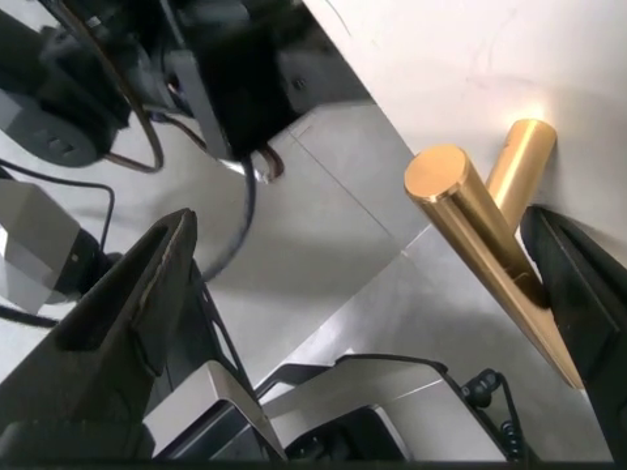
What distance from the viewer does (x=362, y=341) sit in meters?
0.965

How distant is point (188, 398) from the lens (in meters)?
0.463

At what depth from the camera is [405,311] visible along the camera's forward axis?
35.62 inches

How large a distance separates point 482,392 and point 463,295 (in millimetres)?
230

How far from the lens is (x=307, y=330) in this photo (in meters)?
1.088

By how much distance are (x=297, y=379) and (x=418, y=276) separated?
0.337 metres

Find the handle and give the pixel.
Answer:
(486, 248)

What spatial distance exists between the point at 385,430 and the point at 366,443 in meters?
0.040

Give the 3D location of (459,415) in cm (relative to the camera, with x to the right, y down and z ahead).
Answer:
(21.5, 26.5, 61.6)

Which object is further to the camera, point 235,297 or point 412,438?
point 235,297

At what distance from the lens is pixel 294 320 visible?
1.042 m

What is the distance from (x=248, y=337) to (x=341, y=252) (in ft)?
1.047

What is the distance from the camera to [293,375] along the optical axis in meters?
0.797

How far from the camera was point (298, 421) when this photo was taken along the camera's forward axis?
2.389 ft

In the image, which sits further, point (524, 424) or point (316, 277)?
point (316, 277)

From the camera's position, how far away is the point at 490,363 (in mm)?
741

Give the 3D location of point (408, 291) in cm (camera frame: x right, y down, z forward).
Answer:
(20.8, 12.4, 91.9)

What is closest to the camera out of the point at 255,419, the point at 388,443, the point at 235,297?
the point at 255,419
